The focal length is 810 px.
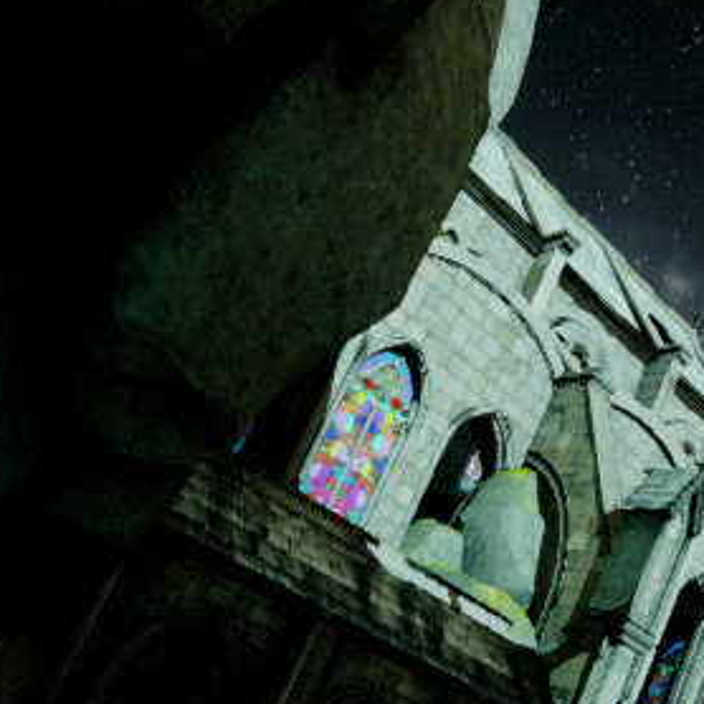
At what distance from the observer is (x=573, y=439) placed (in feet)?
62.0

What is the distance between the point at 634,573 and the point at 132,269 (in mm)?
11364

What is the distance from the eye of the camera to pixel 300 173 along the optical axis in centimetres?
889

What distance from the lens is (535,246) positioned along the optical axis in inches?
989

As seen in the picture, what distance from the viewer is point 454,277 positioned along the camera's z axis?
19310mm

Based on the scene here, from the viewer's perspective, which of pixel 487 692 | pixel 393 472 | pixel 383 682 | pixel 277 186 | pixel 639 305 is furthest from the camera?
pixel 639 305

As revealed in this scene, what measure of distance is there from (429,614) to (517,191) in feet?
58.6

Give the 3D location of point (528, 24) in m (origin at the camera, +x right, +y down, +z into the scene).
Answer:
(3.02, -5.44, 15.72)

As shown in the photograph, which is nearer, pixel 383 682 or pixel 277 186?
pixel 277 186

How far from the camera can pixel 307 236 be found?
937 cm

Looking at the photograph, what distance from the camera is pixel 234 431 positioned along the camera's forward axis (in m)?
9.58

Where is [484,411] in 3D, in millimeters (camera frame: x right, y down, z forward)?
(3141, 1471, 19393)

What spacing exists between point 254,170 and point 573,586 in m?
11.4

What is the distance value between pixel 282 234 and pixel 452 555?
10.9 meters

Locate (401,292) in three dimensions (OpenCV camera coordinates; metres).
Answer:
(0.63, -0.69, 10.89)

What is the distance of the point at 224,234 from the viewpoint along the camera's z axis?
835 cm

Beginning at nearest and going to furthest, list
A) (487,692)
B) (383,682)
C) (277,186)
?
(277,186), (383,682), (487,692)

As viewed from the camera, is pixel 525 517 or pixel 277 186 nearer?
pixel 277 186

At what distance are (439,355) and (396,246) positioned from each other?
854cm

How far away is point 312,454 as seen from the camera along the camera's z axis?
55.3 feet

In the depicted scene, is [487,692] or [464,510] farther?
[464,510]

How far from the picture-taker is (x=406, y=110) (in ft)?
32.2

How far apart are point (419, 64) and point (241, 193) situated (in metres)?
2.78
